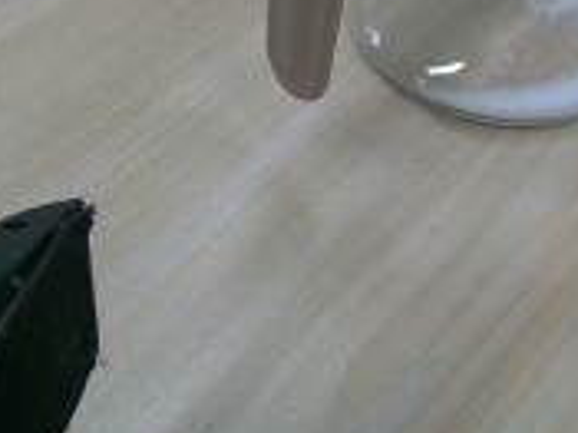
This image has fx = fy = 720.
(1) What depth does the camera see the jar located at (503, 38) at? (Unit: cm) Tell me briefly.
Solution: Estimated at 17.8 centimetres.
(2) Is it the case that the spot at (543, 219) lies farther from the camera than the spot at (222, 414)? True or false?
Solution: true
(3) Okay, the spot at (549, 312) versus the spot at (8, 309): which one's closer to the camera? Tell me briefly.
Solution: Should be the spot at (8, 309).
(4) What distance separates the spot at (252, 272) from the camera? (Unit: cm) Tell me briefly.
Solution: 15.0 centimetres.
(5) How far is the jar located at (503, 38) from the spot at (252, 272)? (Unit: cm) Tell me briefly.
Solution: They're about 8.8 centimetres apart.
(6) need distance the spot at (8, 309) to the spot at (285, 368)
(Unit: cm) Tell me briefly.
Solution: Somewhere around 7.4 centimetres.
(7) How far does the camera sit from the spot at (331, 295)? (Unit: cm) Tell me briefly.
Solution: Roughly 14.8 centimetres.
